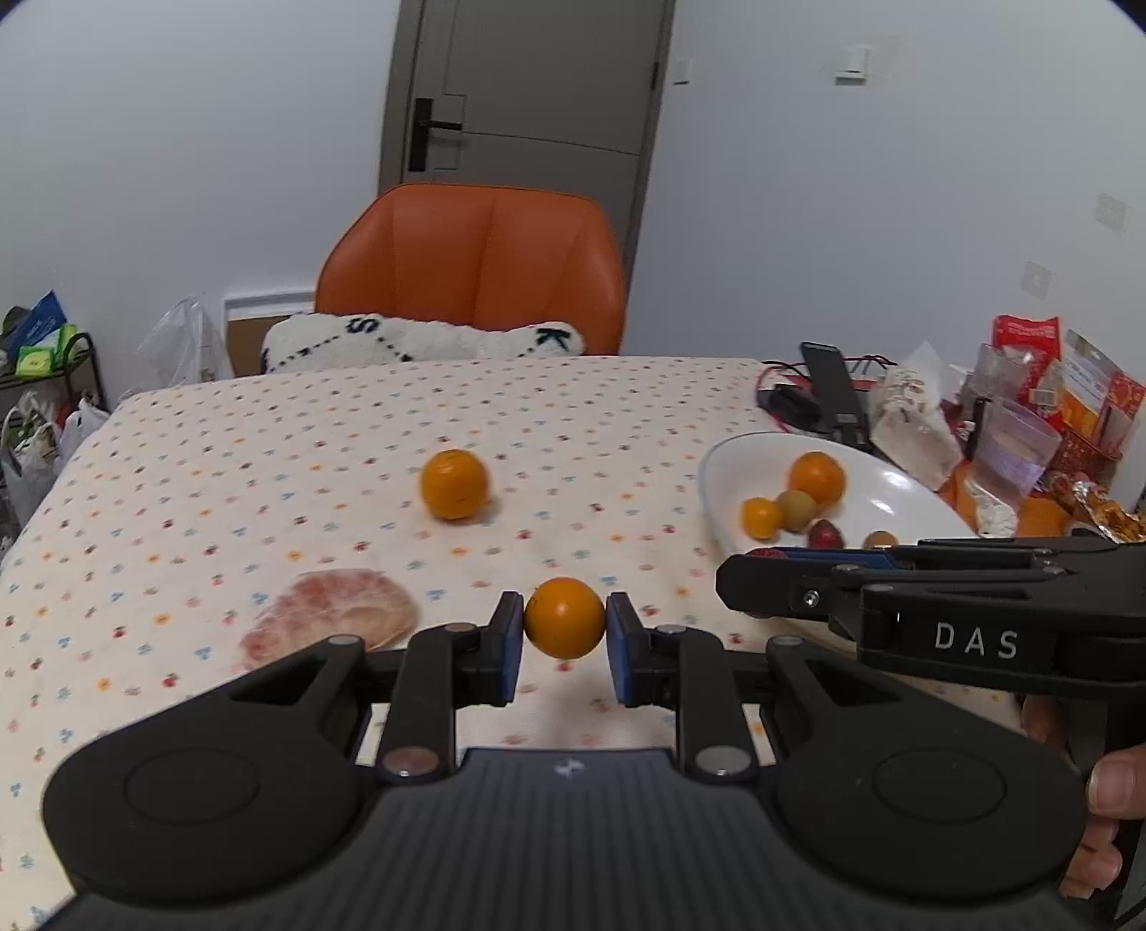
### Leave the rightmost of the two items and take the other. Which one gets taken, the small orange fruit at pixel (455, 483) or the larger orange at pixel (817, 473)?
The small orange fruit.

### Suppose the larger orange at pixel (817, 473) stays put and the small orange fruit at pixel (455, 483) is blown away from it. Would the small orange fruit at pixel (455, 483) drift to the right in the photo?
No.

